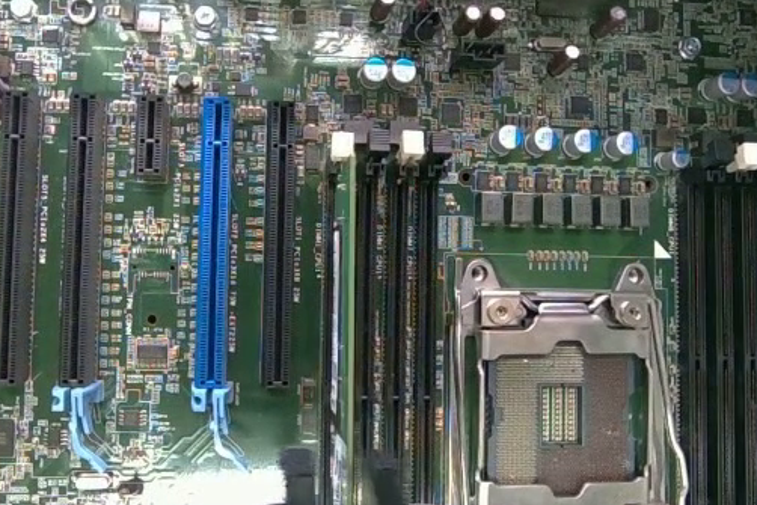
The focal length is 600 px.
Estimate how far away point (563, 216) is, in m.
0.200
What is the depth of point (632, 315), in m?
0.199
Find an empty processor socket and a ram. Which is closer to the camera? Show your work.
Empty processor socket: pixel (561, 407), depth ≈ 19.8 cm
Ram: pixel (341, 379), depth ≈ 17.4 cm
Compare the depths: 17.4 < 19.8
Answer: ram
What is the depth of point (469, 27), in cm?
19.8
